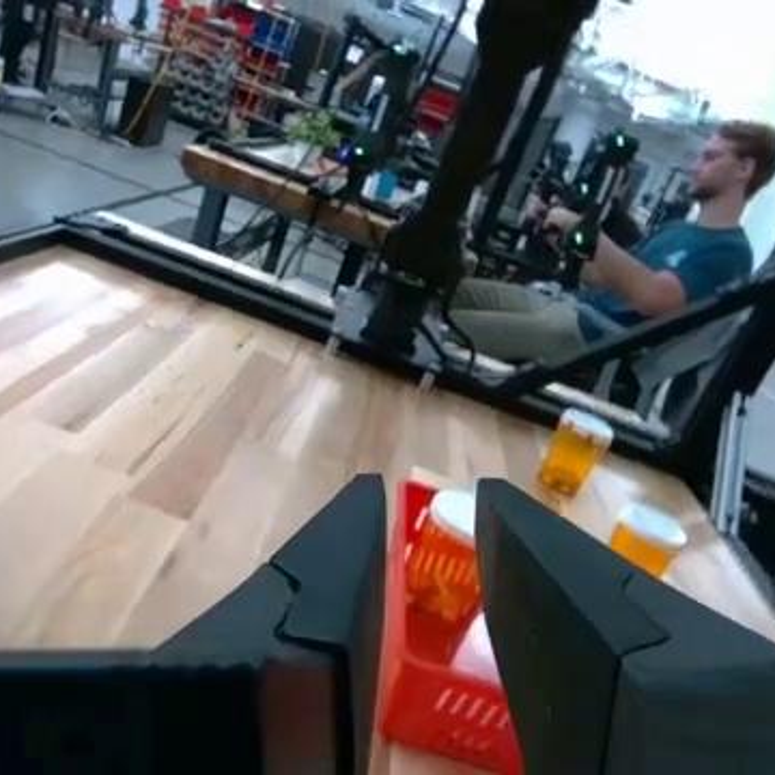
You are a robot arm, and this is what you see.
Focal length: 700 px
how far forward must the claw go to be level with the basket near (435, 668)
Estimated 0.140 m.

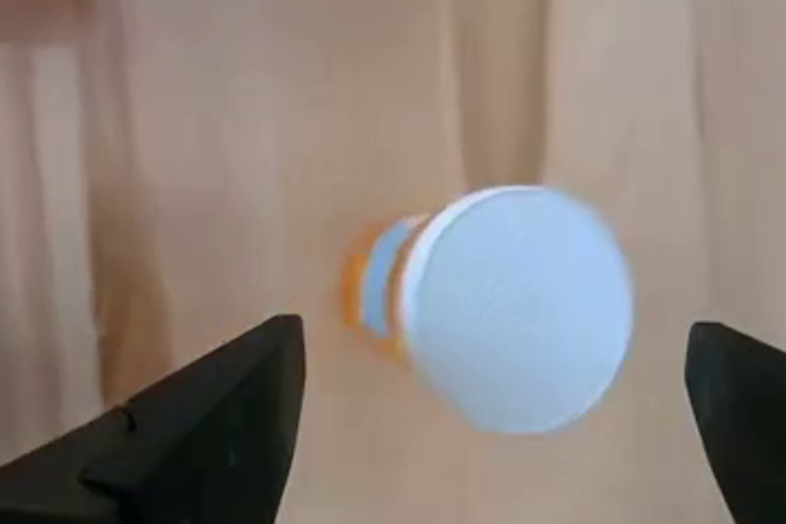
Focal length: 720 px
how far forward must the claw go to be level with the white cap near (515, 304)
Estimated 0.023 m.

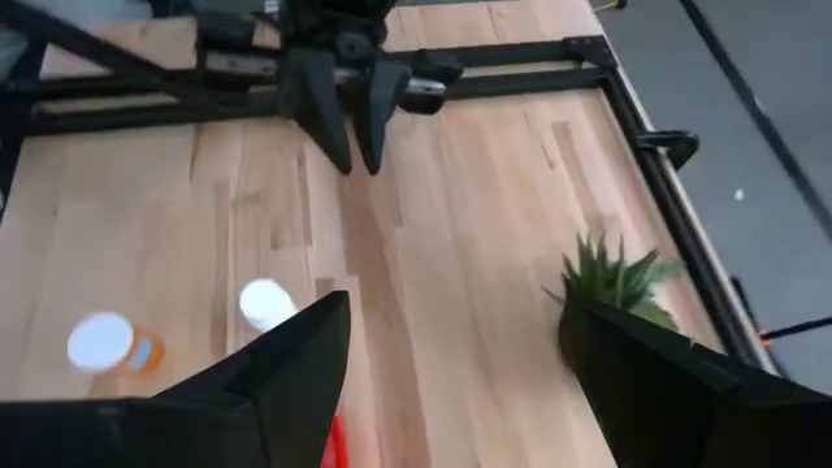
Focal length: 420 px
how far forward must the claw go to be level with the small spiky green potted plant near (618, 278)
Estimated 0.216 m.

